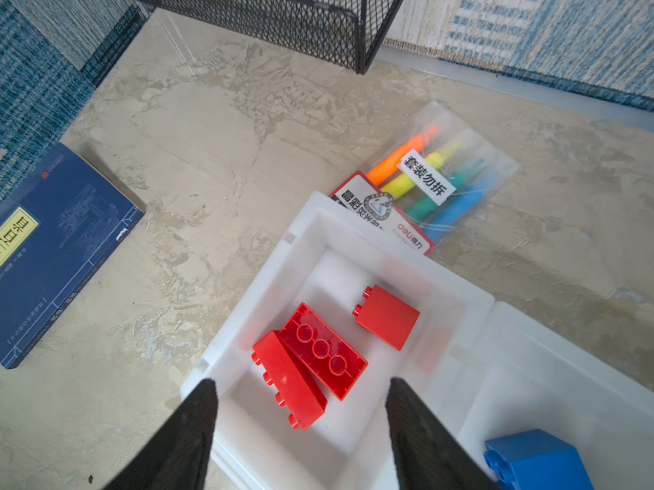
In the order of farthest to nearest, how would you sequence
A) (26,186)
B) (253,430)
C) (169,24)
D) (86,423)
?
(169,24), (26,186), (86,423), (253,430)

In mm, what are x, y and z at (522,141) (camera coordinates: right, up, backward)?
(178, 89, -271)

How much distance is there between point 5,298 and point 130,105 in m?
0.241

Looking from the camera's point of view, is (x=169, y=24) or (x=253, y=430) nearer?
(x=253, y=430)

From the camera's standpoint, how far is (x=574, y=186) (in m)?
0.255

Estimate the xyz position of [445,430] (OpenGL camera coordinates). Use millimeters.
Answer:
(30, -45, -75)

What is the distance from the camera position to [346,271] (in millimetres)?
244

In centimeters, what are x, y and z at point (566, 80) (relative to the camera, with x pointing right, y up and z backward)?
(23.8, 15.5, -29.8)

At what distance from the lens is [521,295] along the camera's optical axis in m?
0.234

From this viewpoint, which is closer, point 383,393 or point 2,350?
point 383,393

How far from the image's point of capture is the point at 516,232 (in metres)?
0.248

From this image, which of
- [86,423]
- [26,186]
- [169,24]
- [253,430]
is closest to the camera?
[253,430]

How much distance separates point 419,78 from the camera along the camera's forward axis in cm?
30.0

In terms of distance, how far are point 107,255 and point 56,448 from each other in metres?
0.164

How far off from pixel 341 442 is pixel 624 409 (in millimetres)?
160

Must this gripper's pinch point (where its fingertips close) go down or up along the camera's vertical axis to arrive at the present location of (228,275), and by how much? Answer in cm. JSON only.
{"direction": "up", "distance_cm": 2.3}

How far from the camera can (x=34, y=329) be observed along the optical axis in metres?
0.243

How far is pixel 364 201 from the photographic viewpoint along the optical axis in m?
0.247

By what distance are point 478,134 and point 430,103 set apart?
0.180 ft

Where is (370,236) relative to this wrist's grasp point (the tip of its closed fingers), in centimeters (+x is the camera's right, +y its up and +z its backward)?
(3.6, 5.4, -7.7)

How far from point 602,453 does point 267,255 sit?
0.262 metres

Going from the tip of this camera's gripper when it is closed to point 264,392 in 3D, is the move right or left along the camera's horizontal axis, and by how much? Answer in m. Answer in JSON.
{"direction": "left", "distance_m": 0.042}

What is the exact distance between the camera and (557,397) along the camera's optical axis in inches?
8.02

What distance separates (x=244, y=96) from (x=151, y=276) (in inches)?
8.44

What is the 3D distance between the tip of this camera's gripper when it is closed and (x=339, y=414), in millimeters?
141

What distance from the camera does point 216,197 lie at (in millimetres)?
280
